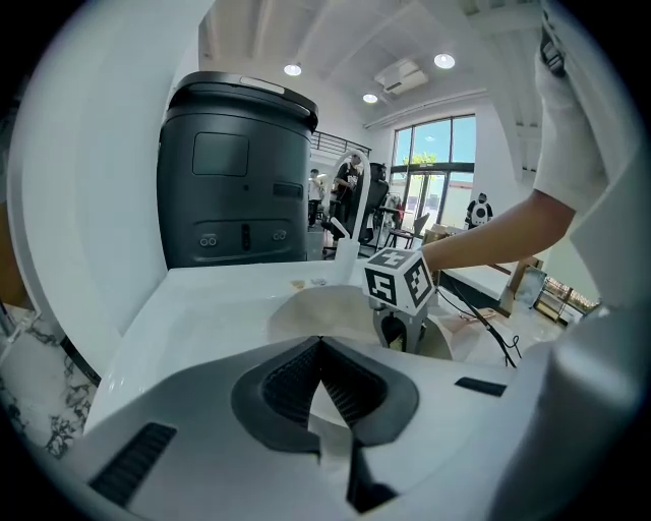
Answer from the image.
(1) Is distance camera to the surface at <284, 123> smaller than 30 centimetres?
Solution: No
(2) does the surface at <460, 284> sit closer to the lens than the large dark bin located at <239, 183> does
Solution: No
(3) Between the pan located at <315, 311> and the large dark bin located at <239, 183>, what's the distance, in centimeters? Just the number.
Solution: 40.9
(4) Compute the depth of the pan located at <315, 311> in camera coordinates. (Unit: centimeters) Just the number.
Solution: 33.7
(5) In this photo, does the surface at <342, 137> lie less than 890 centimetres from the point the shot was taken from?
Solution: Yes
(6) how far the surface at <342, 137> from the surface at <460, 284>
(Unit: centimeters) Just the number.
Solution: 663.0
